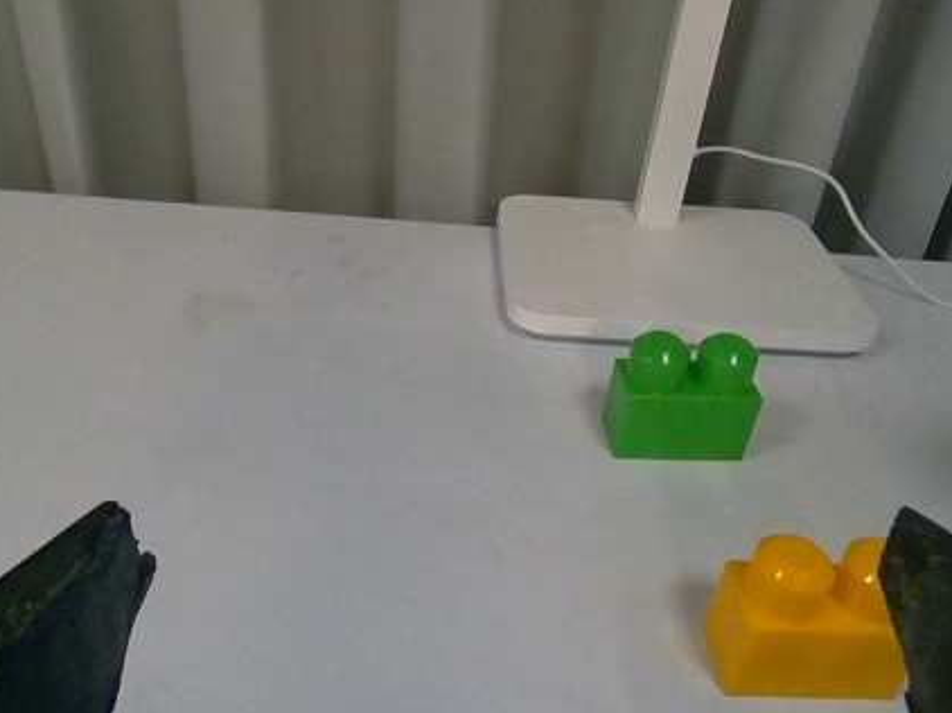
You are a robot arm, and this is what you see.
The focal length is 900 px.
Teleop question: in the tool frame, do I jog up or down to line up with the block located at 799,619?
Shift down.
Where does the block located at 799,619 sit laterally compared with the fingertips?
11.8 centimetres right, approximately.
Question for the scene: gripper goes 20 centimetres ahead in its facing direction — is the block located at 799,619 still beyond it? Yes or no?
No.
